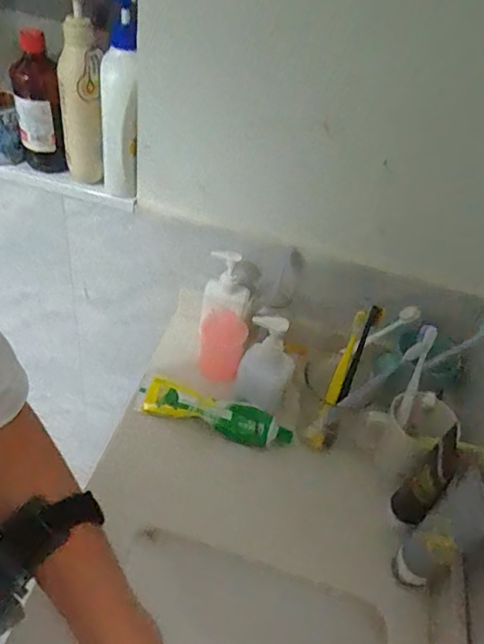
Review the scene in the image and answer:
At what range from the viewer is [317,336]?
0.78m

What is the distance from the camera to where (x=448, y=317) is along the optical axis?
0.68 meters

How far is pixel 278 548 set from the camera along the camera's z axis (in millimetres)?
553

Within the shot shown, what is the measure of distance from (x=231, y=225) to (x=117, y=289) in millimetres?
243

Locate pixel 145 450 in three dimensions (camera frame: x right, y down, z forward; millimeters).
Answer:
(-118, 158, 615)

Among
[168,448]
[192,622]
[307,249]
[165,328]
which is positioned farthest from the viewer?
[165,328]

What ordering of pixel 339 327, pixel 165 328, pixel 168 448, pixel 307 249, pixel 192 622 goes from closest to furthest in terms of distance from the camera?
pixel 192 622, pixel 168 448, pixel 307 249, pixel 339 327, pixel 165 328

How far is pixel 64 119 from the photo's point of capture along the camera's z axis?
65.0cm

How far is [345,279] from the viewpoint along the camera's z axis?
27.55 inches

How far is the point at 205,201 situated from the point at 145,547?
433 millimetres

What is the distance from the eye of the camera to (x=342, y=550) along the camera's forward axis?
1.815 feet

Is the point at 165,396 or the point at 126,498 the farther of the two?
the point at 165,396

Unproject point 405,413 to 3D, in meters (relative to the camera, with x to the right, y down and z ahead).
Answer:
(0.189, 0.106, 0.596)

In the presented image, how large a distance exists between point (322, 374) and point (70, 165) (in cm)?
44.7

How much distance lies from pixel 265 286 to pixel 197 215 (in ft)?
0.47

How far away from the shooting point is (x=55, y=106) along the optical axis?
0.65 m

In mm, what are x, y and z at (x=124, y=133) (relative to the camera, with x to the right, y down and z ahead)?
(-150, -241, 629)

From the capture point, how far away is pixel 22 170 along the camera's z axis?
708 millimetres

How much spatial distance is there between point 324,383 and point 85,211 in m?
0.42

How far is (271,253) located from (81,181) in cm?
28.7

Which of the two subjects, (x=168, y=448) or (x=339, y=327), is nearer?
(x=168, y=448)

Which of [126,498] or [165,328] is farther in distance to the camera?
[165,328]

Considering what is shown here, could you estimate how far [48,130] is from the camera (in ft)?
2.16
